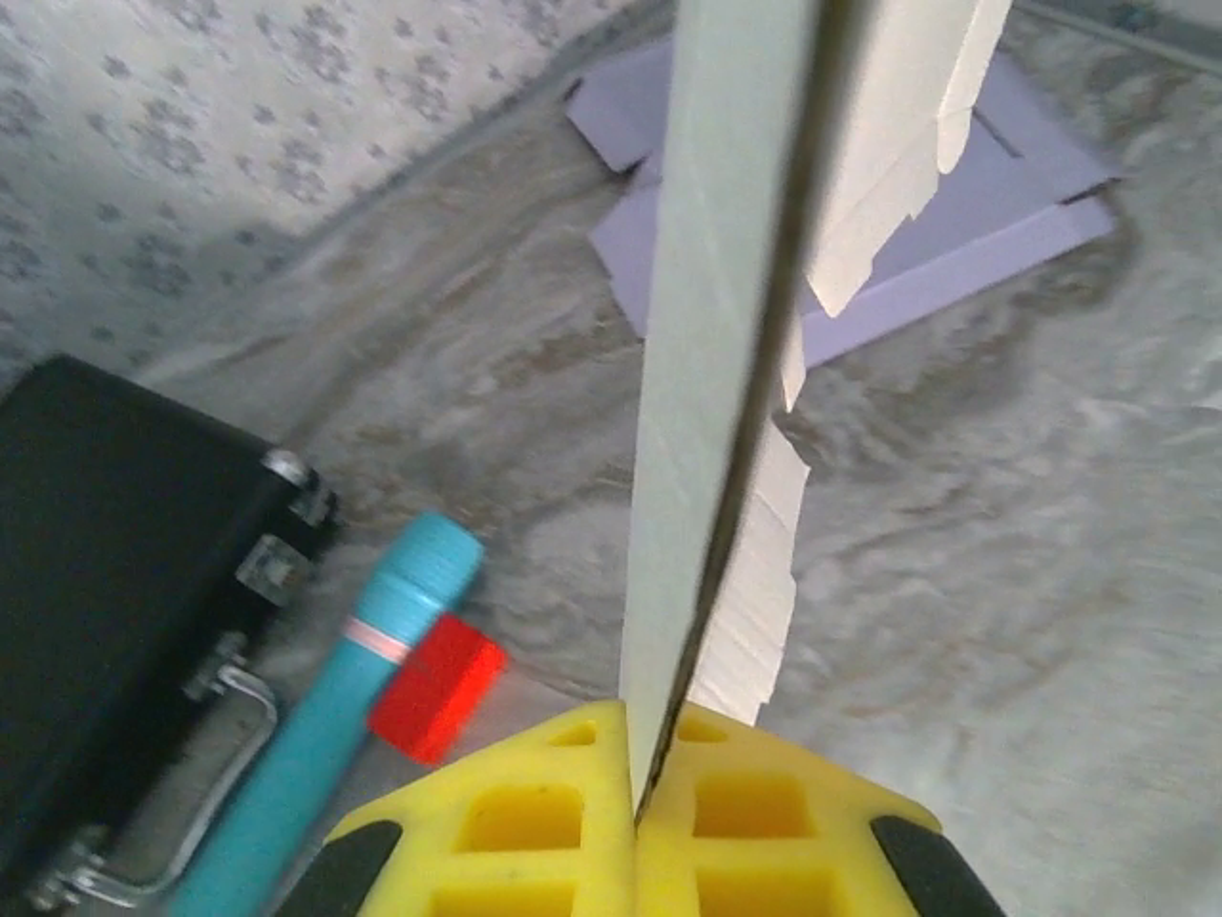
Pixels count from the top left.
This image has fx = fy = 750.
The scene depth at the red block is 333 mm.
The scene depth at the teal cylinder is 327 mm.
The physical width of the red block comes out to 40 mm.
The object referred to as the red block is roughly 61 mm long.
